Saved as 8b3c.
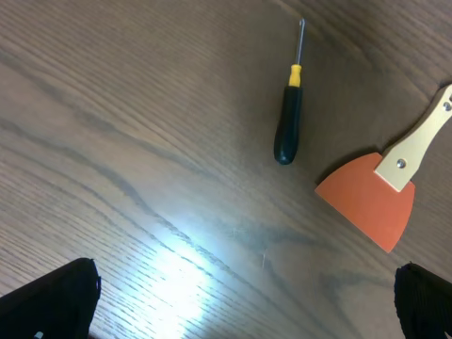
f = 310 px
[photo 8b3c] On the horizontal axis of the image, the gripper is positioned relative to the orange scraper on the left.
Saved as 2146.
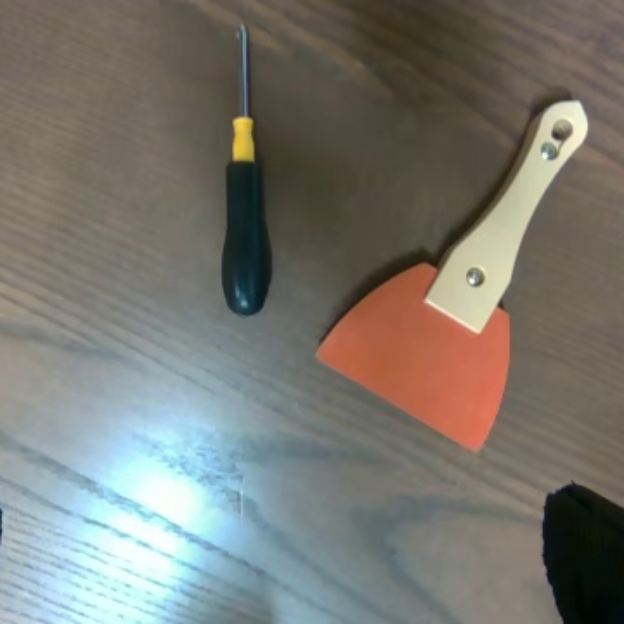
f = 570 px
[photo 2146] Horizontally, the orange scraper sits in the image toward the right.
